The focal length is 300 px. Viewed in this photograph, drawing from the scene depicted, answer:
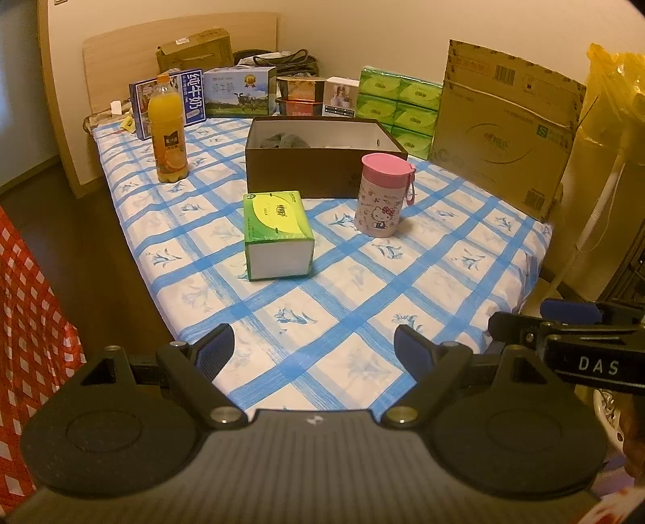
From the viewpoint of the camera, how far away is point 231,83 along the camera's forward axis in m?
1.008

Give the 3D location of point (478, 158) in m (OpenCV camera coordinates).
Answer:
(0.464, -0.272, 0.728)

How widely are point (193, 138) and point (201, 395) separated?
1.034m

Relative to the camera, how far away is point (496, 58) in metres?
0.538

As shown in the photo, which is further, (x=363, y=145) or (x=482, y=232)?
(x=363, y=145)

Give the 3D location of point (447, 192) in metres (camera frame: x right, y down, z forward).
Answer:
(0.348, -0.164, 0.723)

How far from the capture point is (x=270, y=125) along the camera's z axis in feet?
2.481

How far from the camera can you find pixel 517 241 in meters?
0.578

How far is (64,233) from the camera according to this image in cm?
127.6

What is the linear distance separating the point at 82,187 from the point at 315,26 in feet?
5.987

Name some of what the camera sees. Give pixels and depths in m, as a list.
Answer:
- green tissue pack [278, 231]: 0.422 m
- large cardboard box [503, 129]: 0.622 m
- open brown box [322, 161]: 0.588 m
- blue checked tablecloth [363, 290]: 0.459 m
- pink-lidded cartoon cup [383, 193]: 0.504 m
- orange juice bottle [167, 129]: 0.608 m

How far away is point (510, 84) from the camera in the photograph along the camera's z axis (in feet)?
1.791

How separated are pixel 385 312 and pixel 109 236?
143.4 centimetres

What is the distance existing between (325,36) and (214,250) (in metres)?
1.690

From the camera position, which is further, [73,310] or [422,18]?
[422,18]

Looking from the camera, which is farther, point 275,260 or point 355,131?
point 355,131

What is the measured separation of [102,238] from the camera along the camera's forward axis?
4.158 feet

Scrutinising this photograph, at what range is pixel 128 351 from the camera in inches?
33.97
